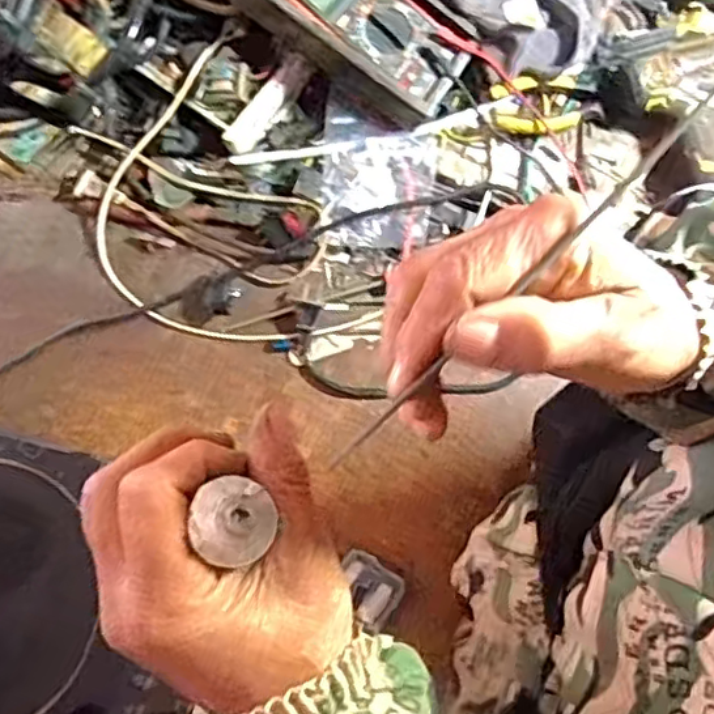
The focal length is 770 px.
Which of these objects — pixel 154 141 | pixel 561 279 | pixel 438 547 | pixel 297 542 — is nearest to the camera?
pixel 561 279

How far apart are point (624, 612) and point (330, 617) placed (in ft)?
0.41

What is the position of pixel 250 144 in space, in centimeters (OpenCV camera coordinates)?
(-10.0, -20.5, 73.8)

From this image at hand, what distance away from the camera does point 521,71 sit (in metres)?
0.69

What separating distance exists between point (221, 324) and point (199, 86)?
0.22 meters

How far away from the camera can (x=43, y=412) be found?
714 mm

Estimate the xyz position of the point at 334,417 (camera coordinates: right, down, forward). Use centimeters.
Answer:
(-1.8, 5.3, 70.3)

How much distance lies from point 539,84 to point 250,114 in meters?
0.27

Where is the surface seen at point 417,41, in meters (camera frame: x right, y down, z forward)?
(0.057, -0.292, 0.691)

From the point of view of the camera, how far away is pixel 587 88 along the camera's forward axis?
0.70m

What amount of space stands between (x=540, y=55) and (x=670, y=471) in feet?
1.50

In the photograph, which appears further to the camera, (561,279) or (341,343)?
(341,343)

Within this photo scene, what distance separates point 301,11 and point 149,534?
20.72 inches

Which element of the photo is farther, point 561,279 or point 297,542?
point 297,542

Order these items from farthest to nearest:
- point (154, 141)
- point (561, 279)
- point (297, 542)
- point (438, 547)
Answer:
point (154, 141)
point (438, 547)
point (297, 542)
point (561, 279)

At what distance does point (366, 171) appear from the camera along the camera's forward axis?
71.5 cm

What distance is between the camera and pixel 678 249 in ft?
1.02

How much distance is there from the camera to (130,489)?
0.28 metres

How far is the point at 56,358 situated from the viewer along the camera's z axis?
721 mm

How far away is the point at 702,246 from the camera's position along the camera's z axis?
0.30 meters

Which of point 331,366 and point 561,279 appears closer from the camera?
point 561,279

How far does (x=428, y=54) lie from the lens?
0.69 metres

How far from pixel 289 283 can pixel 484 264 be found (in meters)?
0.48
